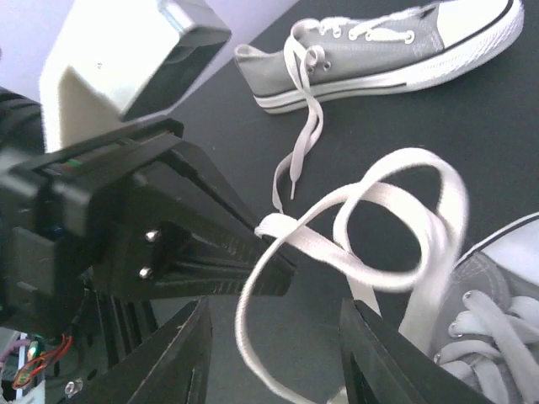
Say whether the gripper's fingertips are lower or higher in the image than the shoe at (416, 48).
The gripper's fingertips are lower in the image.
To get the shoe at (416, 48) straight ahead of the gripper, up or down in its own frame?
For pointing at the shoe at (416, 48), the required vertical shift in the gripper frame is up.
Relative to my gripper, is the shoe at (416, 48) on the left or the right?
To center on the shoe at (416, 48), the arm must translate right.
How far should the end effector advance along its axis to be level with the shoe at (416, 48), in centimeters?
The along-axis distance from the fingertips to the shoe at (416, 48) works out to 23.1 cm.
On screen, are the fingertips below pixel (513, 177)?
Yes.
